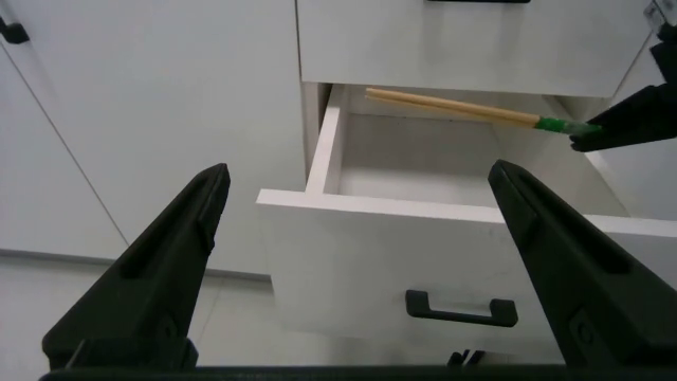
The vector from the spot at pixel column 598, row 74 to the black handle located at column 461, row 316 has a length of 12 inches.
Between the spot at pixel column 422, row 234 and the spot at pixel column 462, row 147, the distance is 15 inches.
Looking through the camera, the spot at pixel column 24, row 164 is about 22 inches away.
The estimated distance from the spot at pixel column 24, row 164 to the spot at pixel column 328, row 257 is 22 inches.
As for the spot at pixel column 422, row 234 and the spot at pixel column 598, row 74, the farther away is the spot at pixel column 598, row 74.
Checking the spot at pixel column 477, row 193 against the spot at pixel column 328, row 257, the farther from the camera turns out to be the spot at pixel column 477, row 193.
The Euclidean distance from the spot at pixel column 200, row 328 to the spot at pixel column 477, row 193 measures 23 inches.
